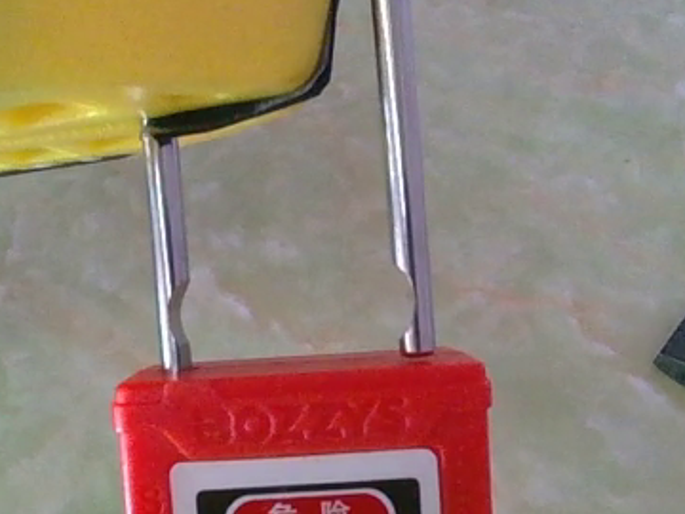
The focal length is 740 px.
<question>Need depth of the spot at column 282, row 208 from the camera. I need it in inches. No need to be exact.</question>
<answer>I'd say 12 inches.</answer>
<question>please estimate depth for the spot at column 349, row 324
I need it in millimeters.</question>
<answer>I'd estimate 280 millimeters.</answer>
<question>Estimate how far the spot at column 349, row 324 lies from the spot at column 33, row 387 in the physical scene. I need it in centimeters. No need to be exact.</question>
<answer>The distance is about 12 centimeters.</answer>
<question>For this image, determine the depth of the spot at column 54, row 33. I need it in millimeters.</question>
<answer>Close to 62 millimeters.</answer>
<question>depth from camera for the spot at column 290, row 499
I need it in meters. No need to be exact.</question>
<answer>Close to 0.07 meters.</answer>
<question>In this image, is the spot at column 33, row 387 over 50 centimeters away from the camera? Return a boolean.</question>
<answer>False</answer>
